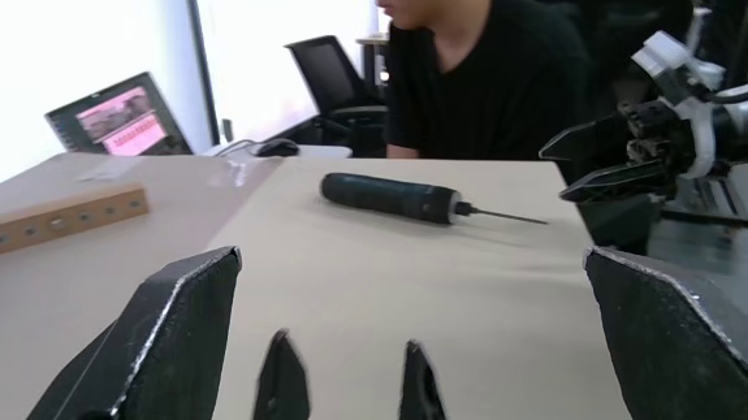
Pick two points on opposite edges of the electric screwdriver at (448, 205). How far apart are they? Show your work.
Physical span ≈ 25.7 cm
Edges: (322, 185), (545, 222)
Span in pixels = √((545 − 322)² + (222 − 185)²) = 226 px
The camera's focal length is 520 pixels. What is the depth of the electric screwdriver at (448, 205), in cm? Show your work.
Distance from the camera = focal length × physical span ÷ span in pixels = 520 × 25.7 ÷ 226 = 59.1 cm
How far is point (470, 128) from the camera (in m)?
0.890
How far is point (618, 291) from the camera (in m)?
0.086
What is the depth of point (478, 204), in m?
0.610
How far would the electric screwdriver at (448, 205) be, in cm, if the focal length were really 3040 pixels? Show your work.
Distance from the camera = focal length × physical span ÷ span in pixels = 3040 × 25.7 ÷ 226 = 345.7 cm
